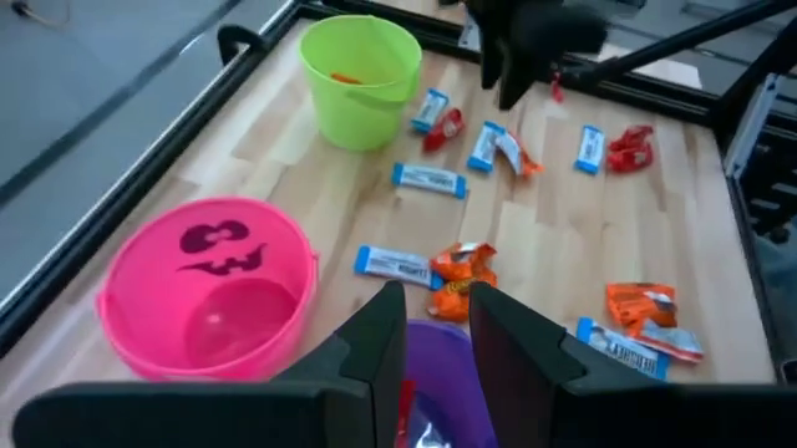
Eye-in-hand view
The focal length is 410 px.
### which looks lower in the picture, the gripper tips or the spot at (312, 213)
In the picture, the gripper tips appear lower than the spot at (312, 213).

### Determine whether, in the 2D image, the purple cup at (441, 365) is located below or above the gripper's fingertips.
In the 2D image, the purple cup at (441, 365) is below the gripper's fingertips.

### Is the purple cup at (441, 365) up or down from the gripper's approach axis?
You'd move down.

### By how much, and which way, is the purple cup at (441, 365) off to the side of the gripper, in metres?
Just about 0.021 m to the right.

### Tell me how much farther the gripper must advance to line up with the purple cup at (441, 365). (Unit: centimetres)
Around 17.1 cm forward.

